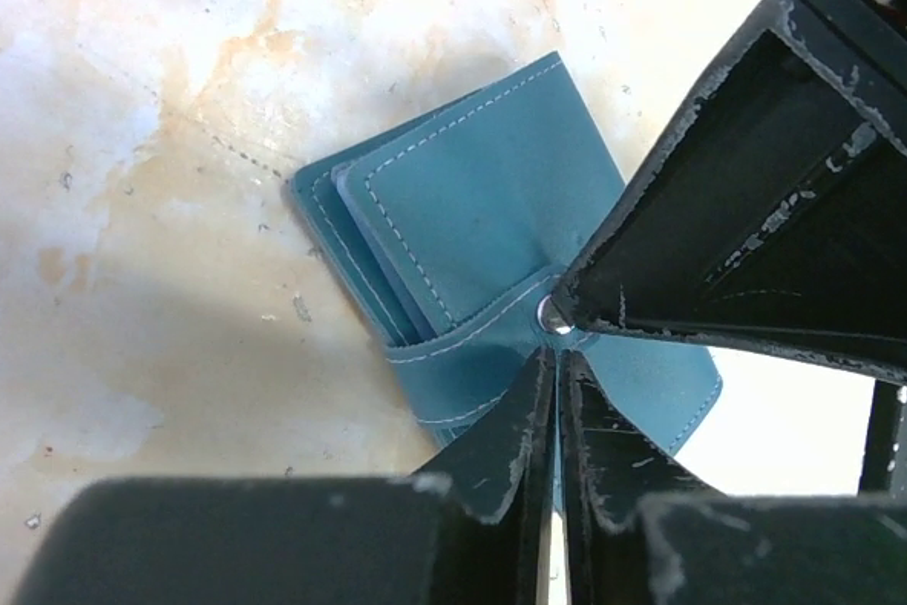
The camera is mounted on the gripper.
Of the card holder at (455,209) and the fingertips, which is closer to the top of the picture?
the card holder at (455,209)
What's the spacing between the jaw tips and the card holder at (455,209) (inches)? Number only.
1.6
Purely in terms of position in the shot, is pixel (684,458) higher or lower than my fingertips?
lower
